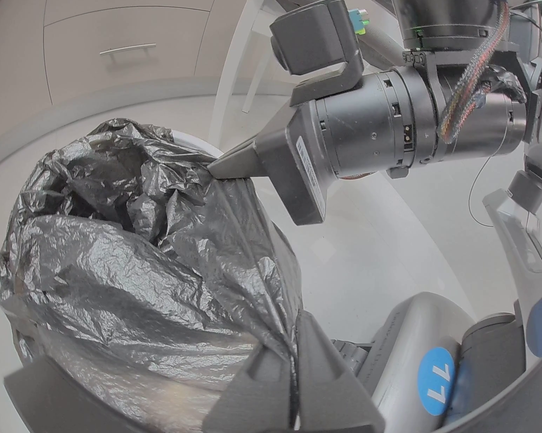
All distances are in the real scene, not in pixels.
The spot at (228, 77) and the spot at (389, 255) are twenty-nine inches apart.
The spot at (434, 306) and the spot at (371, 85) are fourteen inches apart.
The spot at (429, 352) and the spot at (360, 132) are twelve inches apart.
